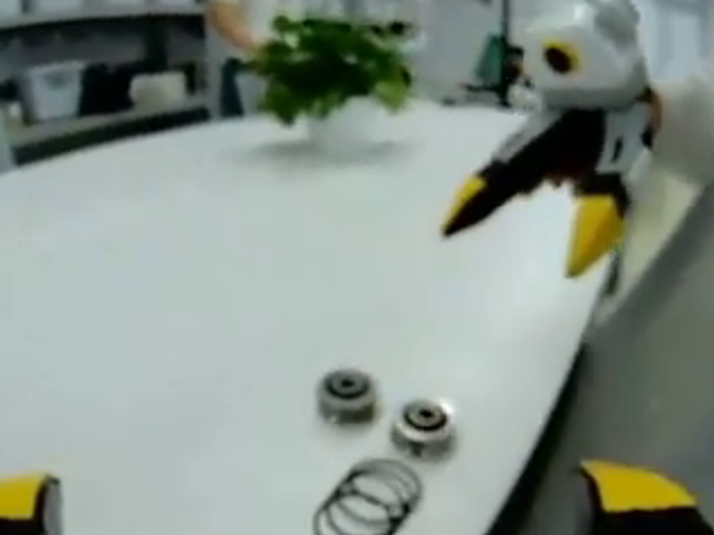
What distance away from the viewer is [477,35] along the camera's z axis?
4.629m

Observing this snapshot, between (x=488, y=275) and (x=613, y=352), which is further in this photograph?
(x=488, y=275)

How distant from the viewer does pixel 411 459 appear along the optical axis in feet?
0.935

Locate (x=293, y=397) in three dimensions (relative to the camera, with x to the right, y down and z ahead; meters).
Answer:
(-0.044, 0.093, 0.331)

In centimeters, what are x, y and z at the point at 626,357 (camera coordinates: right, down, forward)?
(21.2, 7.0, 33.0)

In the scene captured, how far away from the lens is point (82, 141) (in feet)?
7.810

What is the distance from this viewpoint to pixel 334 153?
1.014m

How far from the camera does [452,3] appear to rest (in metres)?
4.667

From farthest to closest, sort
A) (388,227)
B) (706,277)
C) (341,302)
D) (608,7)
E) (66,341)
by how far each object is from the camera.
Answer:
(388,227) > (341,302) > (66,341) > (706,277) > (608,7)

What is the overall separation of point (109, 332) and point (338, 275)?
23.8cm

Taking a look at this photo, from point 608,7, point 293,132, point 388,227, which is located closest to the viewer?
point 608,7

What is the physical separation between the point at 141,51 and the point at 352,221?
2654 millimetres

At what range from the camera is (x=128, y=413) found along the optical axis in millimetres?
299

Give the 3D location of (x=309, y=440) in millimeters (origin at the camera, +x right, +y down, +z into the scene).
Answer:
(-29, 112, 295)

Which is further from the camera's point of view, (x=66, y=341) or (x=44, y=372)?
(x=66, y=341)

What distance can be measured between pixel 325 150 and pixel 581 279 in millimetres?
652

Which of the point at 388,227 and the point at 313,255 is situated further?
the point at 388,227

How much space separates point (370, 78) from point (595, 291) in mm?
605

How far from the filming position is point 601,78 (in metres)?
0.261

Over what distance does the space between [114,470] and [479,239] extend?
1.632 feet

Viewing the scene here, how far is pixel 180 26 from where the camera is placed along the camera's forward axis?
105.64 inches

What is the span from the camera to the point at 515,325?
0.428m

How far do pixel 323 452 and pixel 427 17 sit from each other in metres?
4.717
